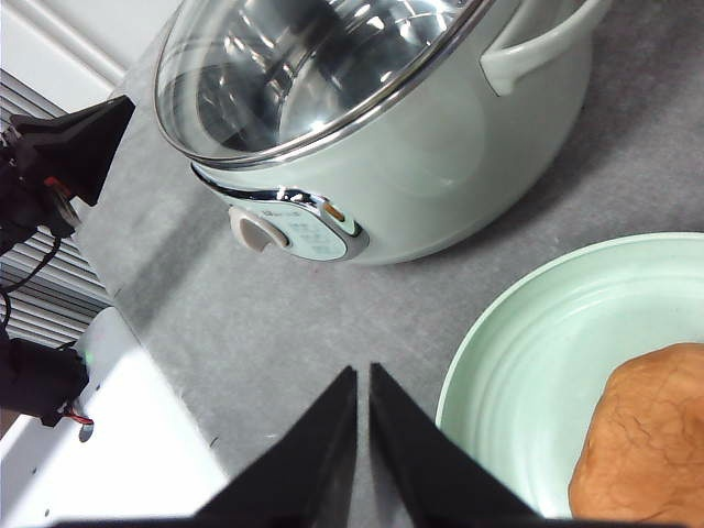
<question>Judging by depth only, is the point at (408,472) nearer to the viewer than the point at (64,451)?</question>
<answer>yes</answer>
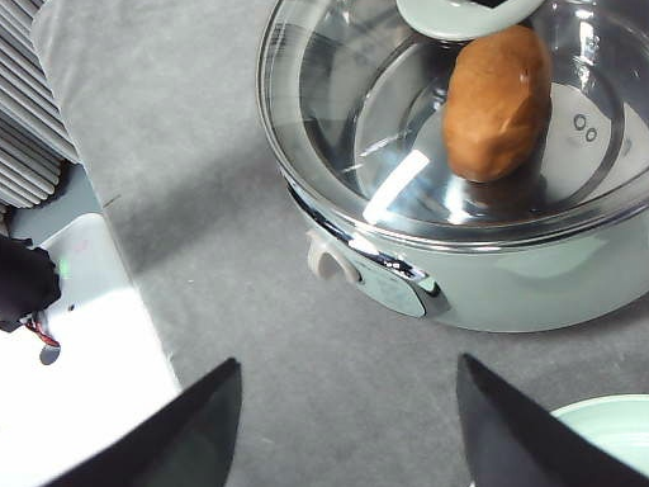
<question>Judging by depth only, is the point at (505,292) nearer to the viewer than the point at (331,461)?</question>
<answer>yes</answer>
